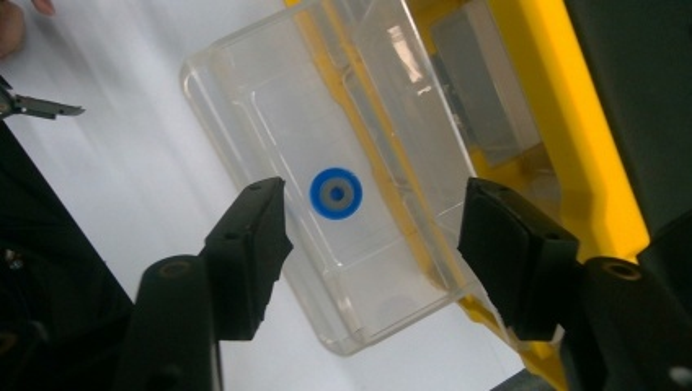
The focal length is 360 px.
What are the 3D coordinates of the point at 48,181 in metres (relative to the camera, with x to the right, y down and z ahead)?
(-0.309, -0.014, 0.367)

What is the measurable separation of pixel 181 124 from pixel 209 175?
61mm

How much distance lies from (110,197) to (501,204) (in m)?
0.41

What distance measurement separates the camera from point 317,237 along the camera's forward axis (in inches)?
16.69

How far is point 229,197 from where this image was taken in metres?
0.40

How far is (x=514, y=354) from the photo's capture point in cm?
49.0

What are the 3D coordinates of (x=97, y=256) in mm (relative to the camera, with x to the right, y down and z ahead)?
(-282, 70, 400)

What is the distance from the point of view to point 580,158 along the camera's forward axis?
115mm

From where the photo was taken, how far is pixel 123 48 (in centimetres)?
36.3

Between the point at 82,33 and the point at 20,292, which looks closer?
the point at 82,33

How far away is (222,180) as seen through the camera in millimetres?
398

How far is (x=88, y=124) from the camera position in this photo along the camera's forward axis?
367 millimetres

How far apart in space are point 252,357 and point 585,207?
41.4cm

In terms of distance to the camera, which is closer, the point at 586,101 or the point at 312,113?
the point at 586,101

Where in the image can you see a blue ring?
[337,194]

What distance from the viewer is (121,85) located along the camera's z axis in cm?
36.8

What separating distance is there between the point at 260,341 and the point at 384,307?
0.16 meters

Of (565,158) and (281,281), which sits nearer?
(565,158)
